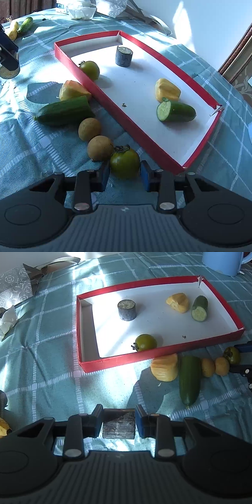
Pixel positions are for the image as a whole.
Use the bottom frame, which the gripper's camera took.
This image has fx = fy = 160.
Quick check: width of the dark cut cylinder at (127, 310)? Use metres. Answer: roughly 0.032 metres
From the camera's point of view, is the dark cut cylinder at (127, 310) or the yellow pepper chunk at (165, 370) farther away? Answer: the dark cut cylinder
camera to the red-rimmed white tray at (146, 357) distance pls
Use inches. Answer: roughly 9.6 inches
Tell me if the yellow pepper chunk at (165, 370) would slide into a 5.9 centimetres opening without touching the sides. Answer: yes
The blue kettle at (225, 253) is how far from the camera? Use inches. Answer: roughly 13.0 inches
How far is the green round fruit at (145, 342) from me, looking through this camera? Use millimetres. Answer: roughly 237 millimetres
